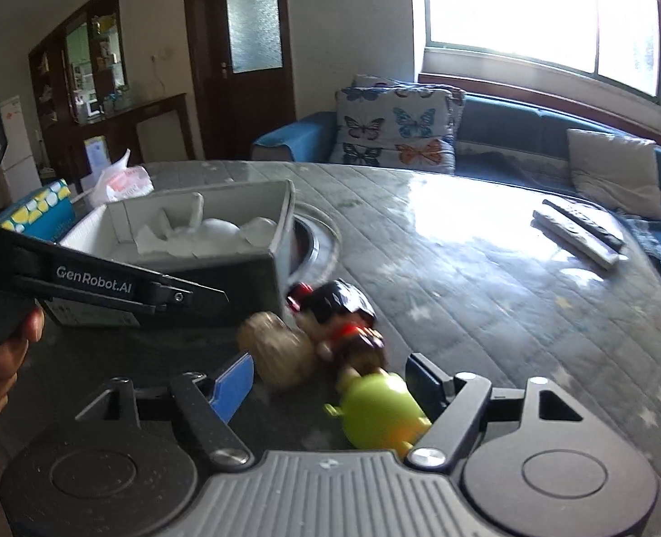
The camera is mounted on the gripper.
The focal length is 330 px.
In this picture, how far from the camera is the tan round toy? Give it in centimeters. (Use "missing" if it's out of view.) 22.2 centimetres
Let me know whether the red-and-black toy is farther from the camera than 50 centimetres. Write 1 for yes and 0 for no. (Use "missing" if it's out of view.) 0
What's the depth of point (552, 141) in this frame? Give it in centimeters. 146.0 centimetres
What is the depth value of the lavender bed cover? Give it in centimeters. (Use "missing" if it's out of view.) missing
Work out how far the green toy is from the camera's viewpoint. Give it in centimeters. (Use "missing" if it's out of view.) 17.7 centimetres
